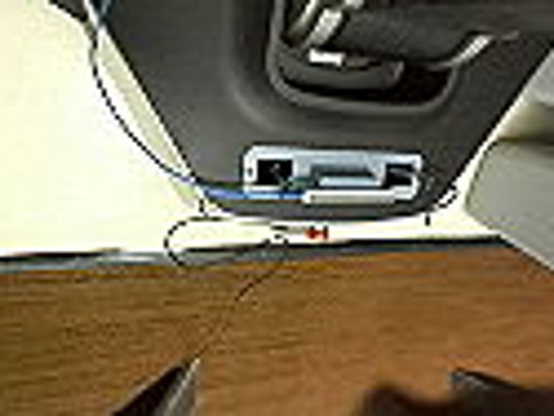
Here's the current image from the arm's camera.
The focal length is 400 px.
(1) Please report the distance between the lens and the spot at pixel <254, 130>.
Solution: ~0.399 meters.
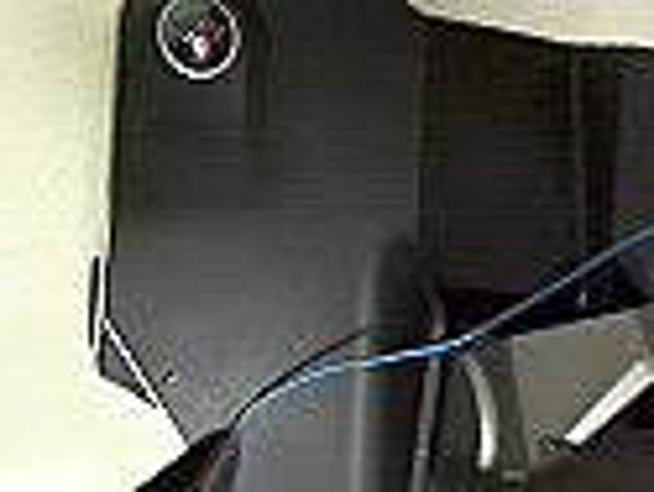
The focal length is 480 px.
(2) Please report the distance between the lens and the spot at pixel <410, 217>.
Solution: ~0.364 meters.
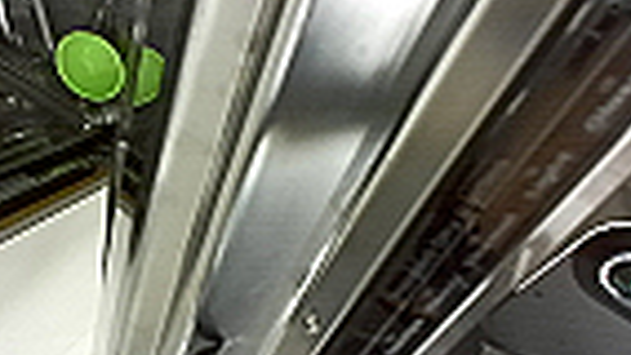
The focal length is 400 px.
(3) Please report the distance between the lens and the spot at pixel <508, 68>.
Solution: ~0.100 meters.
